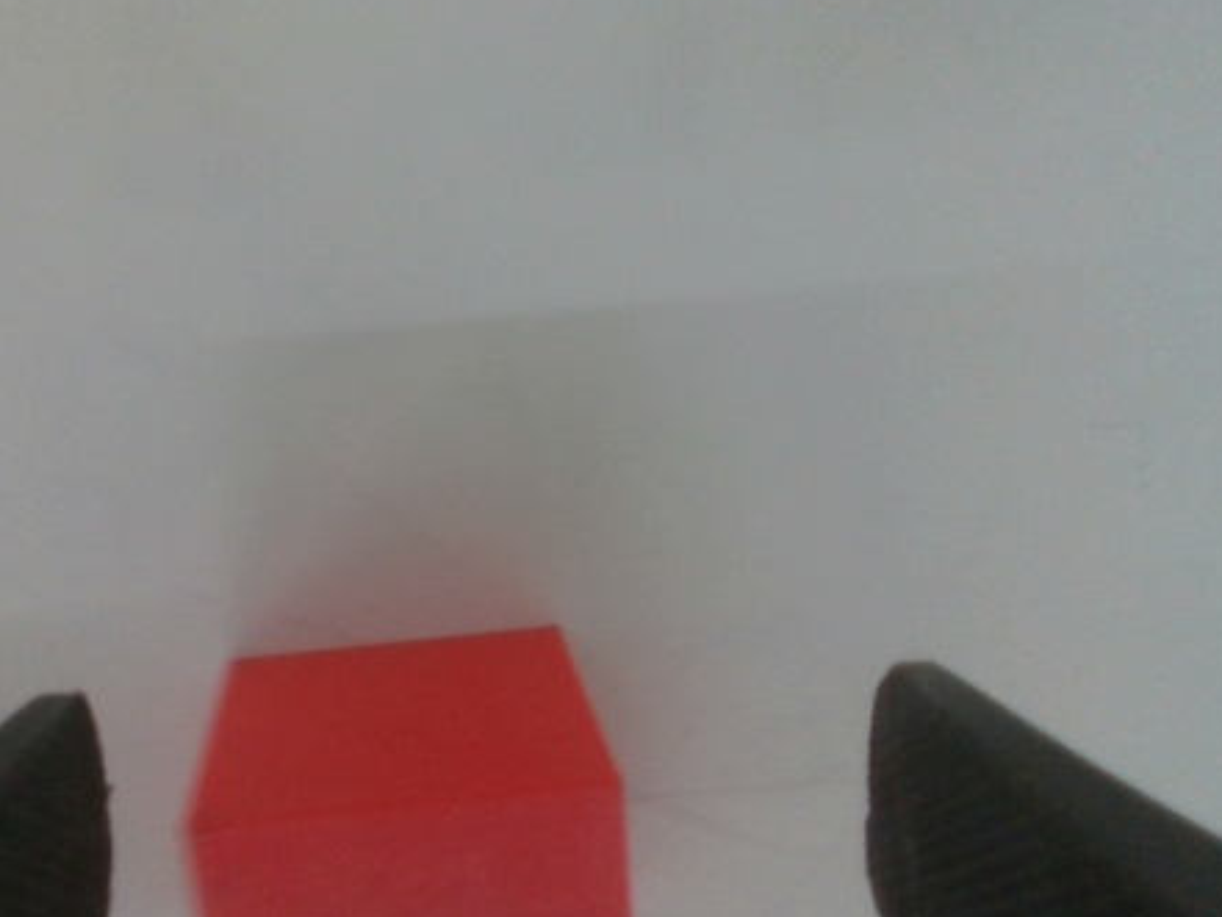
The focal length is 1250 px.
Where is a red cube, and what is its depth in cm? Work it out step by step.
Position in the image: (403, 826)
Edge pixels: (191, 812), (620, 787)
Span in pixels = sqrt((620 - 191)^2 + (812 - 787)^2) = 430 px
True span ≈ 5.0 cm
Distance from the camera = focal length * true span / span in pixels = 1250 * 5.0 / 430 = 14.5 cm
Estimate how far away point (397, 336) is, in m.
0.181
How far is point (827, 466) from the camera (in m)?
0.189
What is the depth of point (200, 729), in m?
0.191
